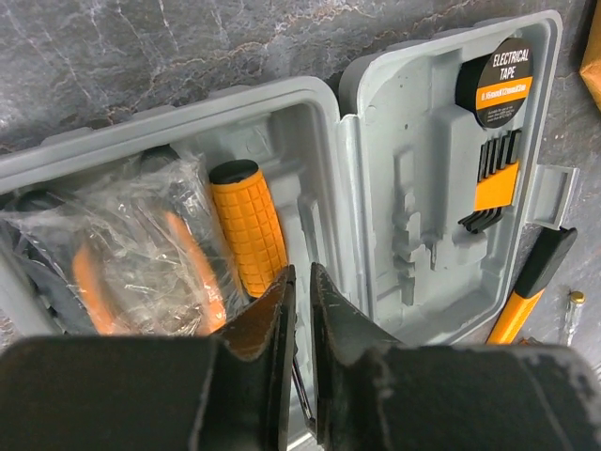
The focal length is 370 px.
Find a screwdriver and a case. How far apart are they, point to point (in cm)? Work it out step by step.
Screwdriver: at (554, 243), depth ≈ 29.6 cm
Case: at (385, 229), depth ≈ 20.7 cm
Offset across the image ≈ 15.8 cm
Depth offset = 29.6 − 20.7 = 8.9 cm
Distance = √(offset across the image² + depth offset²) = √(15.8² + 8.9²) = 18.1 cm
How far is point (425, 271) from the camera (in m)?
0.219
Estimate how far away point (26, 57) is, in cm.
10.4
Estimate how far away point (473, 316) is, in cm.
27.6
